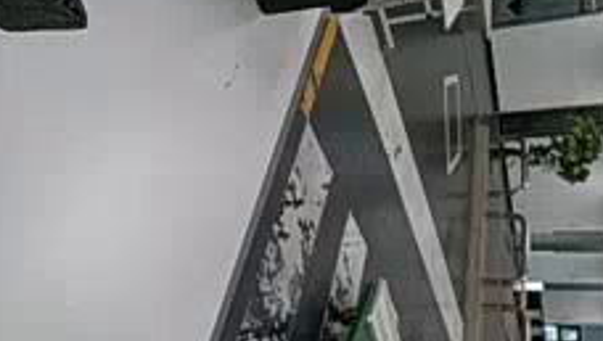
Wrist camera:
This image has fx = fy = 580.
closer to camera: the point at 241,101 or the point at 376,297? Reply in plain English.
Of the two, the point at 241,101 and the point at 376,297, the one nearest the camera is the point at 241,101.
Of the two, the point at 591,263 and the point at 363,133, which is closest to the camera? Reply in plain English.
For the point at 591,263 versus the point at 363,133, closer to the camera is the point at 363,133.
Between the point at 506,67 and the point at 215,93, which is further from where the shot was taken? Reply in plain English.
From the camera's viewpoint, the farther of the point at 215,93 and the point at 506,67 is the point at 506,67.
